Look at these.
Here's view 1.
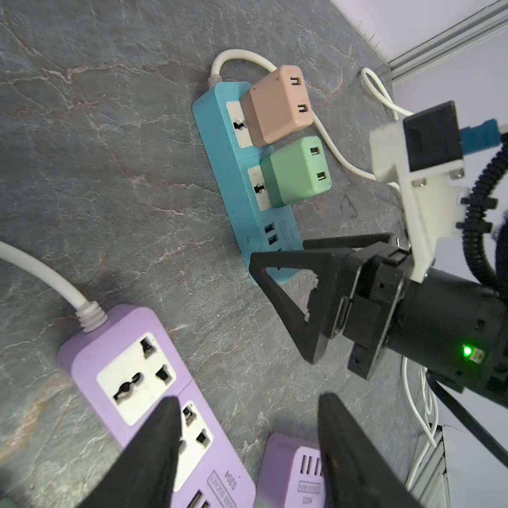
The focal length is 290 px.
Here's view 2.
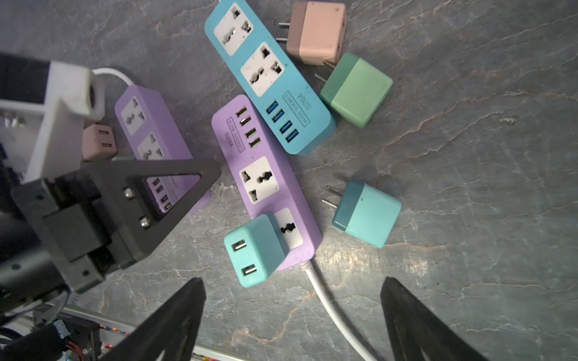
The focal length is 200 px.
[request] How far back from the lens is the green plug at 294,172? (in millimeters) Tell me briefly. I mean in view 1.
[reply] About 216 millimetres.
